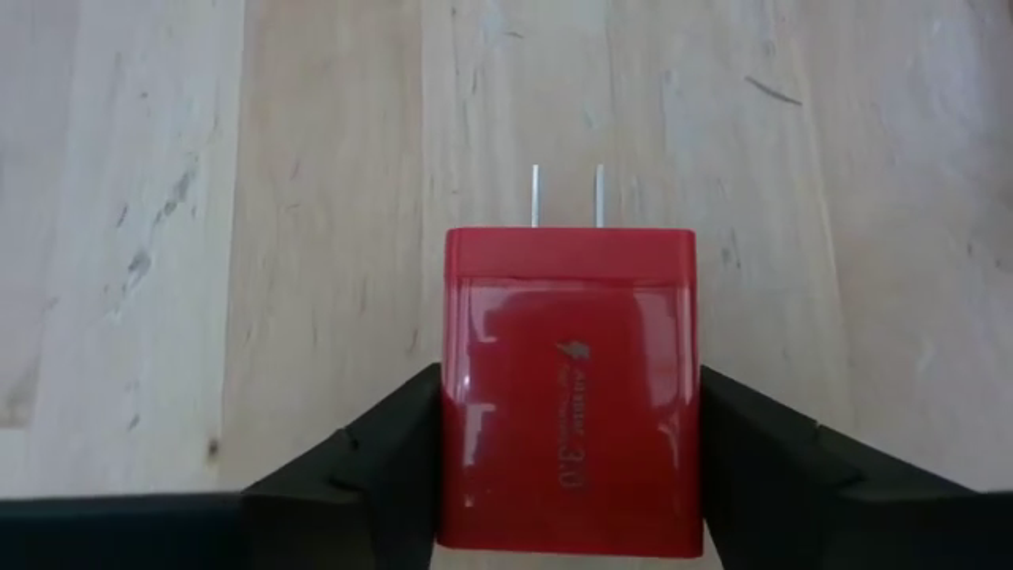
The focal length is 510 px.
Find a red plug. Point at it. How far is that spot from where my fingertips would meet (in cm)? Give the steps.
Where the fingertips would meet: at (558, 380), depth ≈ 11.0 cm
Red plug: at (572, 377), depth ≈ 8.6 cm
Forward = object depth − fingertip depth = 8.6 − 11.0 = -2.4 cm
Right of the fingertips ≈ 0.0 cm
Down from the fingertips ≈ -0.4 cm
Total distance = √(forward² + right² + down²) = √((-2.4)² + 0.0² + (-0.4)²) = 2.4 cm
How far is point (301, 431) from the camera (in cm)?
10.8
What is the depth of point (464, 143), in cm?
11.1
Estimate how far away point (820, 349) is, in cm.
10.3
